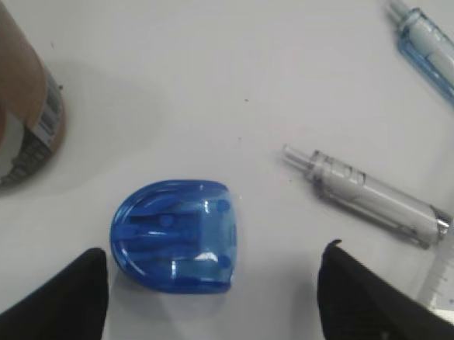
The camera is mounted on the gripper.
Is a small leftward camera yaw a good way to centre the bottle at <9, 101>?
[1] no
[2] yes
2
To push the bottle at <9, 101> away from the gripper, which side of it should your hand go on, right or left, as seen from the camera?
[1] left
[2] right
2
